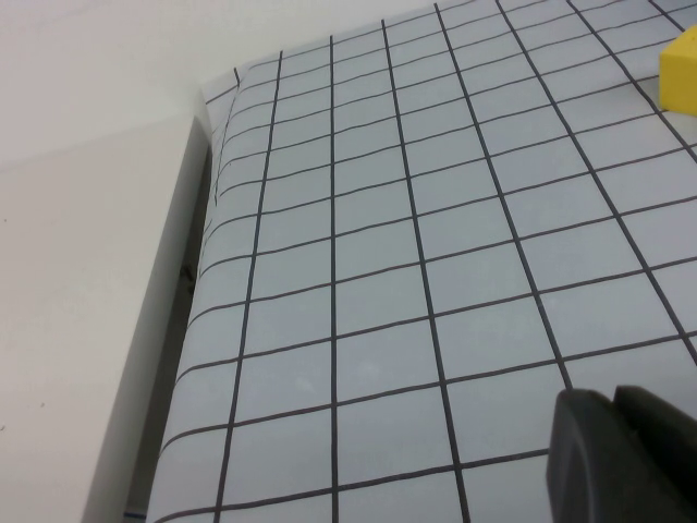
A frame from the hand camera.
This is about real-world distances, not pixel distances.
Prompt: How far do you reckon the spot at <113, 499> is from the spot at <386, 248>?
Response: Around 200 mm.

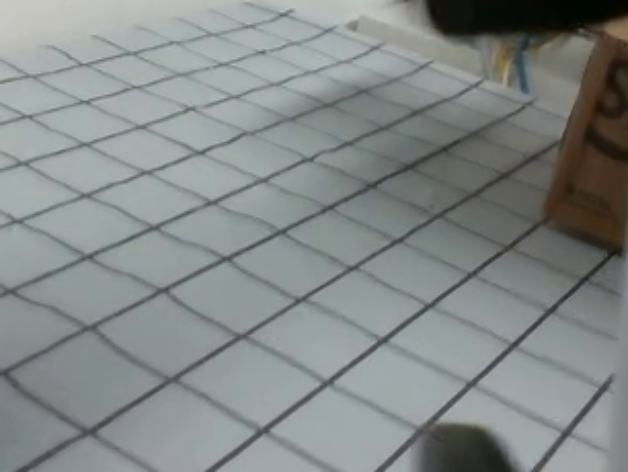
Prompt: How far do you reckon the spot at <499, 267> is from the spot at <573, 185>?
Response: Around 81 mm.

